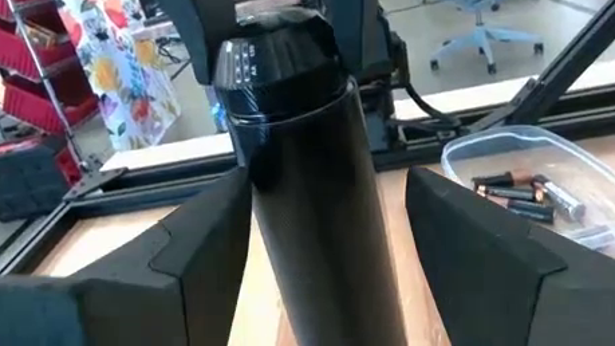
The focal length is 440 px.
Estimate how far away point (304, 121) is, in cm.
11.2
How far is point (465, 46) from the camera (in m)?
2.676
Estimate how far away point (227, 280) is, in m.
0.075
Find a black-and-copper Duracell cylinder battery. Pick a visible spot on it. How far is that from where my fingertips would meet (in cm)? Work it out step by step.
Where the fingertips would meet: pixel (334, 185), depth ≈ 11.0 cm
Black-and-copper Duracell cylinder battery: pixel (568, 205), depth ≈ 31.6 cm
Ahead = object depth − fingertip depth = 31.6 − 11.0 = 20.6 cm
Right of the fingertips ≈ 19.1 cm
Down from the fingertips ≈ 5.1 cm
Distance = √(ahead² + right² + down²) = √(20.6² + 19.1² + 5.1²) = 28.6 cm
